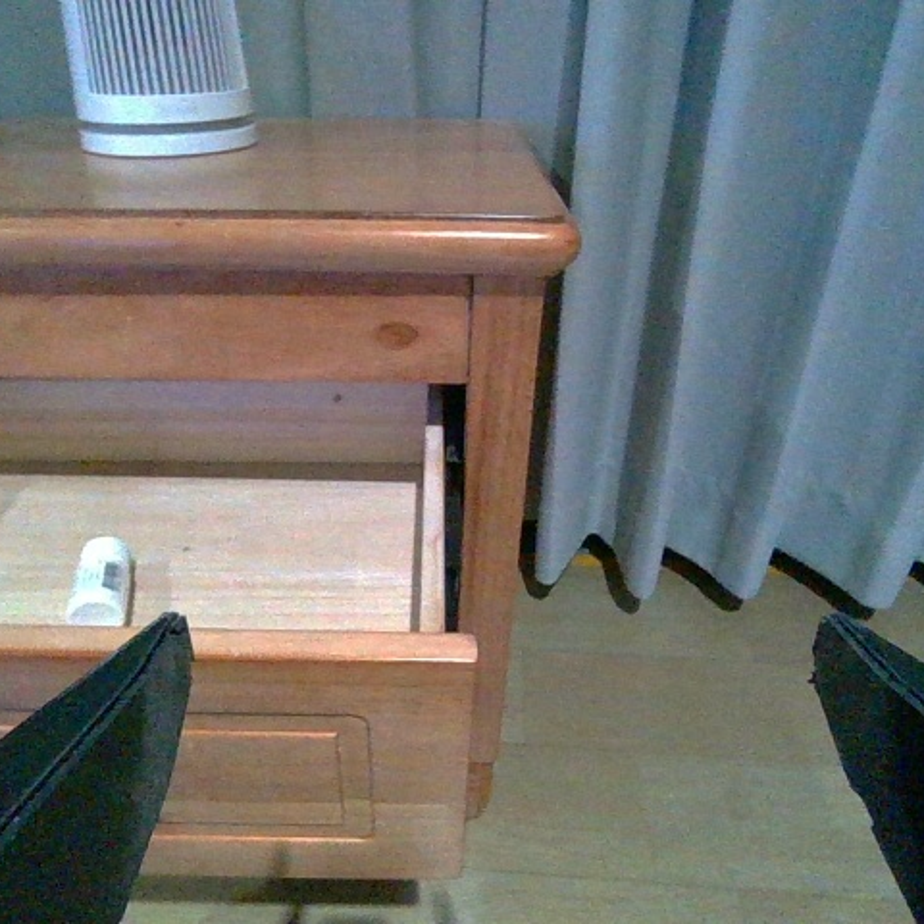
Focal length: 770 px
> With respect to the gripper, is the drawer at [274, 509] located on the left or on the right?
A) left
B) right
A
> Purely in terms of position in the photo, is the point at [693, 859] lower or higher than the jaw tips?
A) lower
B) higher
A
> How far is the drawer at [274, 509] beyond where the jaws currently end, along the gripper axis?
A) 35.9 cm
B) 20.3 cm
A
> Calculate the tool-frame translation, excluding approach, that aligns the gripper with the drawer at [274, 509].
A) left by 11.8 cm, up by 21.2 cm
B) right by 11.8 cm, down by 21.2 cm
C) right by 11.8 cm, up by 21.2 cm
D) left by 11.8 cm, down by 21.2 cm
D
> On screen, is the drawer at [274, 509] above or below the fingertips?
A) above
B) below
A
